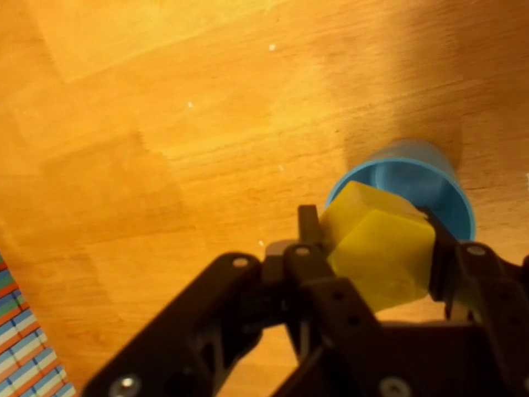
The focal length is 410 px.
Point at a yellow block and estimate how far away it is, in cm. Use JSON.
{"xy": [380, 234], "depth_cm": 13.7}
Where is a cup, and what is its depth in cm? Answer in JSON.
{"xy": [431, 191], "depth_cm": 26.6}
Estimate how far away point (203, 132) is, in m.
0.330
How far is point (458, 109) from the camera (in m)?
0.258
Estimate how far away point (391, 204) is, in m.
0.148
